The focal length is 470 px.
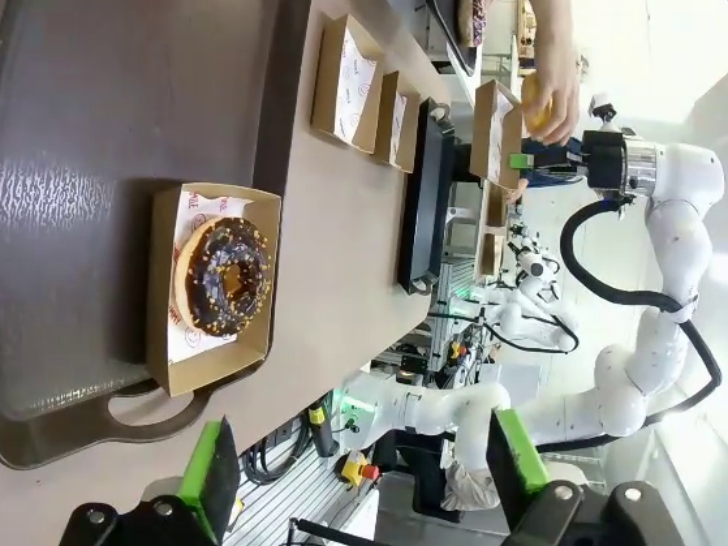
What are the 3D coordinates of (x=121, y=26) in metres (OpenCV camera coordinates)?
(-0.154, -0.154, 0.241)

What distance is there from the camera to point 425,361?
102.34 inches

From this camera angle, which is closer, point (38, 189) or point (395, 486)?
point (38, 189)

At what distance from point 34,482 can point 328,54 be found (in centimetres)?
48.3

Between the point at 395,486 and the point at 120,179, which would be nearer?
the point at 120,179

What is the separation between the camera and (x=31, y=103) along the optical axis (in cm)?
19.8

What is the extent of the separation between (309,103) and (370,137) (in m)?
0.140

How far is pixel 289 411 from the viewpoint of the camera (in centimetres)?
54.1

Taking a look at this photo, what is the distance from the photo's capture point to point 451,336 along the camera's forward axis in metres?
2.590

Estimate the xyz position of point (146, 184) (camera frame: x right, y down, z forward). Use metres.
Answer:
(-0.148, -0.059, 0.293)

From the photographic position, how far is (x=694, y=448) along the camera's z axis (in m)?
2.610

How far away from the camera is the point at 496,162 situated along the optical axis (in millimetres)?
646

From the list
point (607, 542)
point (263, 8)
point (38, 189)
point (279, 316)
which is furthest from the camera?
point (279, 316)

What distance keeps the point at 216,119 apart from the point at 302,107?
148 millimetres

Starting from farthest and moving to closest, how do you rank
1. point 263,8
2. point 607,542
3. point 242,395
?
point 242,395, point 263,8, point 607,542

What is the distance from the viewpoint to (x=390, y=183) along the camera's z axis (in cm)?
77.7

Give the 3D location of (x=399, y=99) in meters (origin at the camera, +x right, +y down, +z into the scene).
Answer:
(0.058, -0.290, 0.753)

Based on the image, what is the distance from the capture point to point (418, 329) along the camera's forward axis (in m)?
2.662

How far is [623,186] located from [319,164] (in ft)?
1.428

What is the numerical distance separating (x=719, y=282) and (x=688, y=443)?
1210 mm

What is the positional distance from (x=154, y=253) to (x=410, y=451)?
3.046 m

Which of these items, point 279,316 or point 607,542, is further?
point 279,316

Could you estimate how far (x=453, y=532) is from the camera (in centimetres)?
378.6
